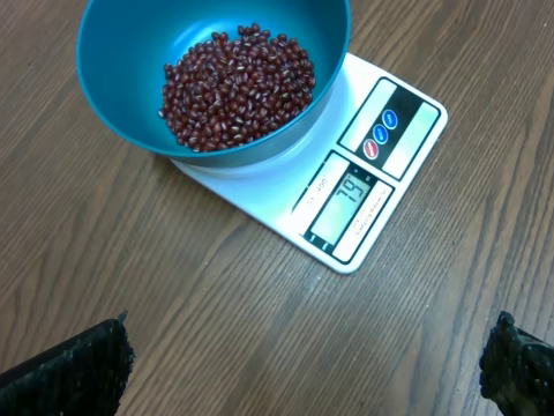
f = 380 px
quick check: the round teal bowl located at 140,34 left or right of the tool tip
left
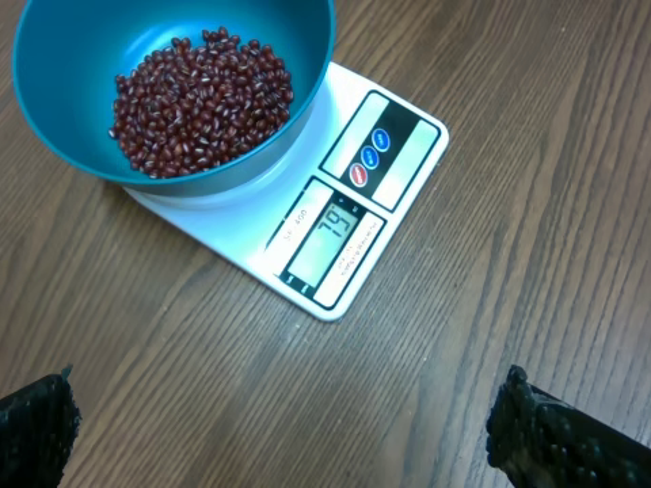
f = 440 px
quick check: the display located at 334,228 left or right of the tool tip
right
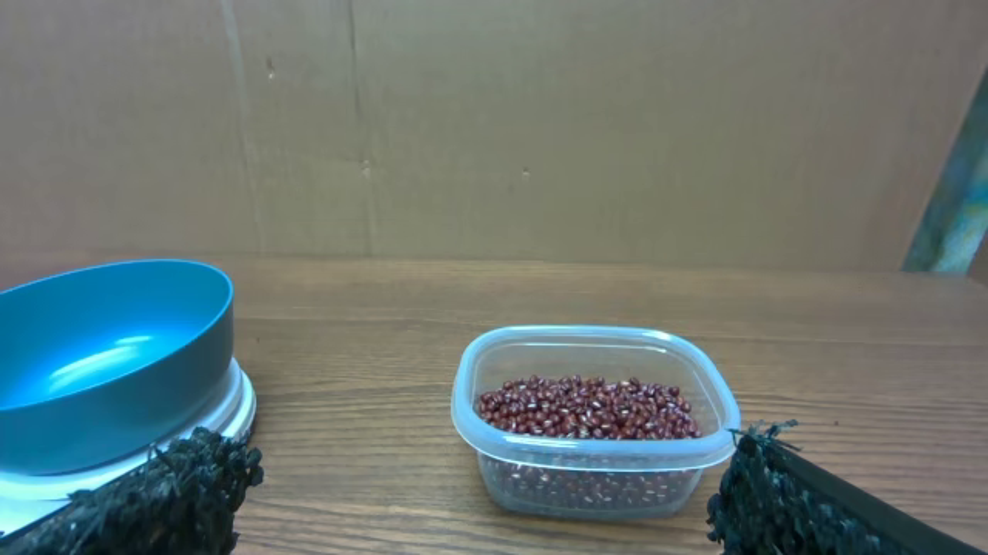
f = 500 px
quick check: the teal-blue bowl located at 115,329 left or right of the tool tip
left
